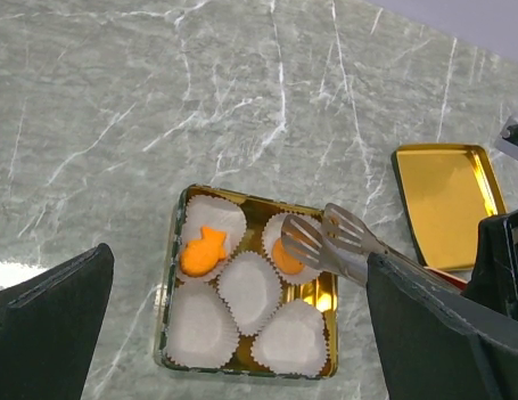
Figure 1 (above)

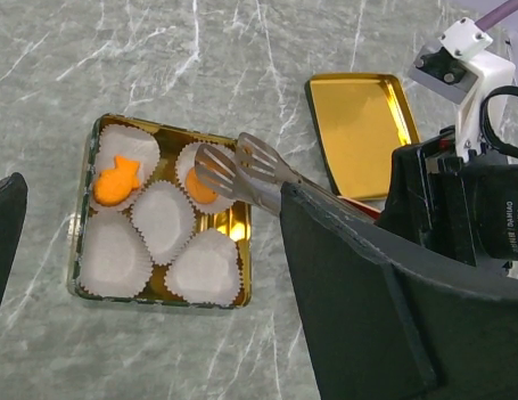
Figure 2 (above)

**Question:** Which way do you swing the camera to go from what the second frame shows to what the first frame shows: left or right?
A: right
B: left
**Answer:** B

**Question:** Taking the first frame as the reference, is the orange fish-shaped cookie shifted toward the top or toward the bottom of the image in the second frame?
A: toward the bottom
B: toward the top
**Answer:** B

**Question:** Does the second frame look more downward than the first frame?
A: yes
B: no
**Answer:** A

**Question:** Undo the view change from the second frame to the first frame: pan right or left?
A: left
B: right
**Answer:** B

